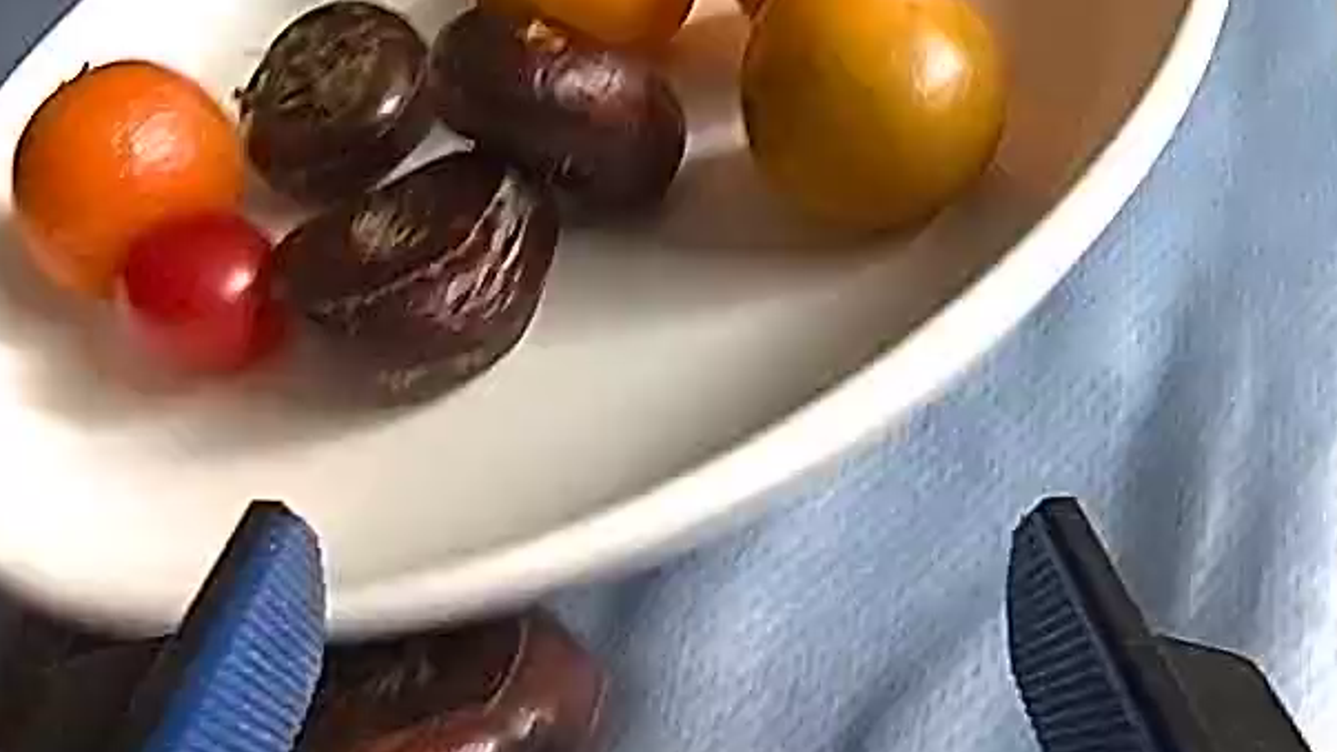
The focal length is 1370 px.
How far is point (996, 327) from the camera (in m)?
0.14
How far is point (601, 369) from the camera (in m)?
0.20
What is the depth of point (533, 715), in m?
0.14
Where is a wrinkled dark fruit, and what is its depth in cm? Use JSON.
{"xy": [420, 273], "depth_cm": 19.4}
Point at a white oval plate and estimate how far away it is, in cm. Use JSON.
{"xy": [703, 353], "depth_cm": 19.3}
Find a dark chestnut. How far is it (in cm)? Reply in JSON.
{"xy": [333, 103], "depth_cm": 24.2}
